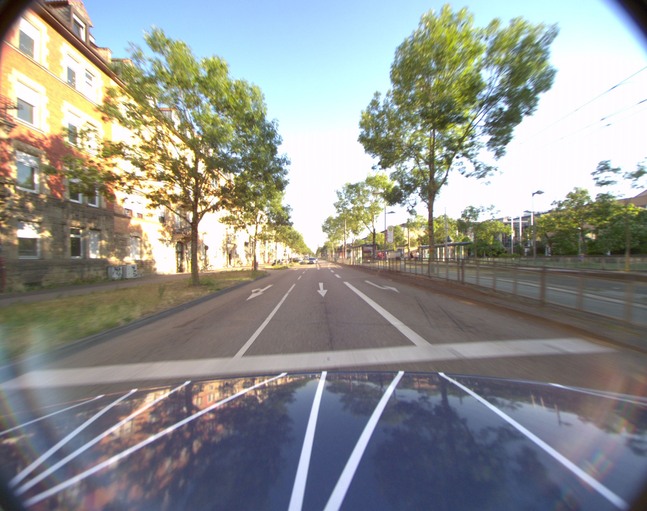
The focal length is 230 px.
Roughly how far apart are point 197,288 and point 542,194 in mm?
25242

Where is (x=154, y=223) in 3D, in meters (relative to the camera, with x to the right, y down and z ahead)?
(-15.48, -3.17, 20.63)

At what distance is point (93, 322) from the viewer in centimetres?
551

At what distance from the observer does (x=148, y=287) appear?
13242mm

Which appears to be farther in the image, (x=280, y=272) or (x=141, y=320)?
(x=280, y=272)

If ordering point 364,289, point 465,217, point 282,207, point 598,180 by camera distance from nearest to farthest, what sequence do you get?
1. point 364,289
2. point 598,180
3. point 282,207
4. point 465,217

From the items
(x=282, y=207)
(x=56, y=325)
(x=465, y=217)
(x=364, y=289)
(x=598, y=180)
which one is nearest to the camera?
(x=56, y=325)

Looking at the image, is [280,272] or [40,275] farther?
[280,272]

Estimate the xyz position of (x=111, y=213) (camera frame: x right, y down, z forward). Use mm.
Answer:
(-15372, -3236, 16374)

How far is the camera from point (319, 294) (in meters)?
10.3

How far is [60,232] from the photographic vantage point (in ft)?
43.1

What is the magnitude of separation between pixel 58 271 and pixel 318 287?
14.8m

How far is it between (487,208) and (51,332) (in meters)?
29.2

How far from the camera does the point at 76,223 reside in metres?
14.0

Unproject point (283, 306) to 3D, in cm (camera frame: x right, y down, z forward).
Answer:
(-143, 169, 790)

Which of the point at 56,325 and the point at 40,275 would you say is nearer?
the point at 56,325

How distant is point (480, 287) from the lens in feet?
28.7

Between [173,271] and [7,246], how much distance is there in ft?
41.7

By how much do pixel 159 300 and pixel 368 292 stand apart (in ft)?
26.8

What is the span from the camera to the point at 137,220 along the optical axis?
61.6ft

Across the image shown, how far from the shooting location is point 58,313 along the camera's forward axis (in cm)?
715

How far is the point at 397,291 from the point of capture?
10357 millimetres

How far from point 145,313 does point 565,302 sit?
39.0 ft
